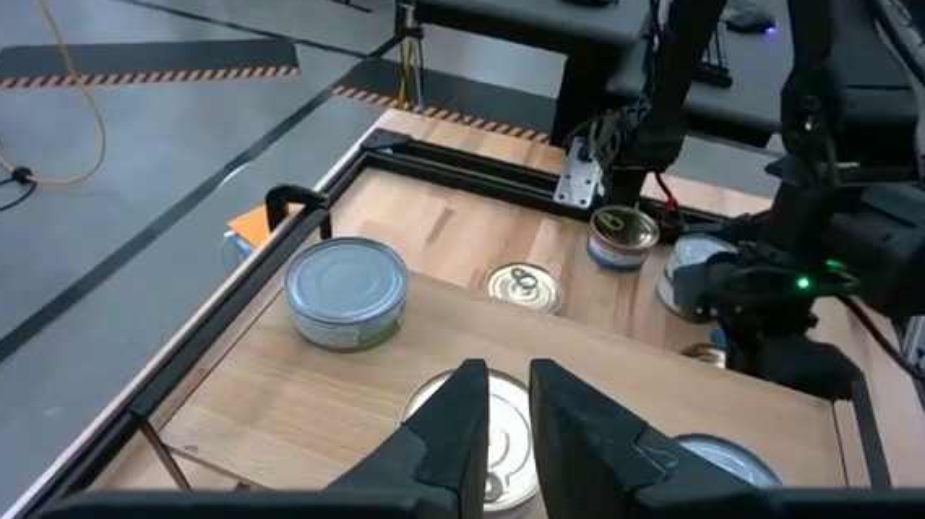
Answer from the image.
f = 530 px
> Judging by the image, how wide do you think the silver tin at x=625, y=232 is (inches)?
3.4
